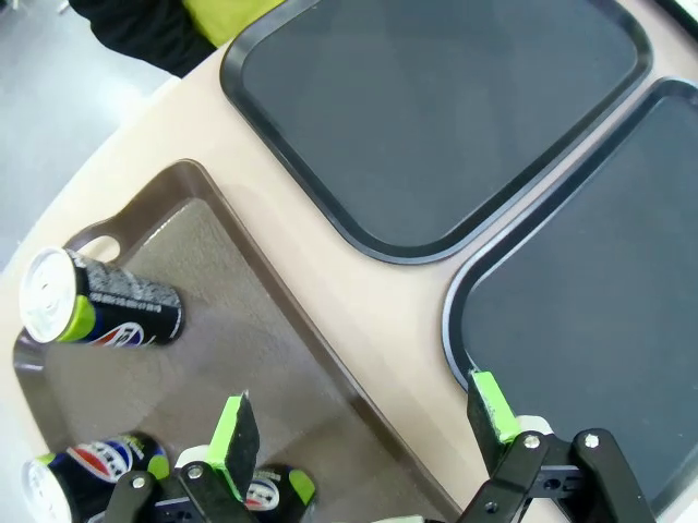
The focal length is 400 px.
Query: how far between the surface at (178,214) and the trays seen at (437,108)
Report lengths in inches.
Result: 8.4 in.
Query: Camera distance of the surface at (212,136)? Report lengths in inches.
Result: 11.6 in.
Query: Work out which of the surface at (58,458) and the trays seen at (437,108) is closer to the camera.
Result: The surface at (58,458).
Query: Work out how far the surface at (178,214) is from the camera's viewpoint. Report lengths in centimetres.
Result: 28.9 cm.
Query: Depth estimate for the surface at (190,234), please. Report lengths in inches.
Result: 11.2 in.
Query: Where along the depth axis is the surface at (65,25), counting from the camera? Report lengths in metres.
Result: 1.341 m.
